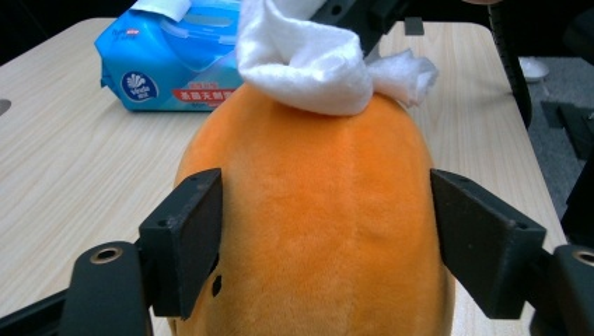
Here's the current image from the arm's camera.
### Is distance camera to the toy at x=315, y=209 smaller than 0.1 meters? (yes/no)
yes

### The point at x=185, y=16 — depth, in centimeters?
27.2 centimeters

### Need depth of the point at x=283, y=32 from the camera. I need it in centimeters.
8.5 centimeters

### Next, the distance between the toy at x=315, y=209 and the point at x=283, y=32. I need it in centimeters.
5.0 centimeters

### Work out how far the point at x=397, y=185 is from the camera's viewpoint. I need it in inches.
3.1 inches

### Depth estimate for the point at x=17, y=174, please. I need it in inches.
9.9 inches

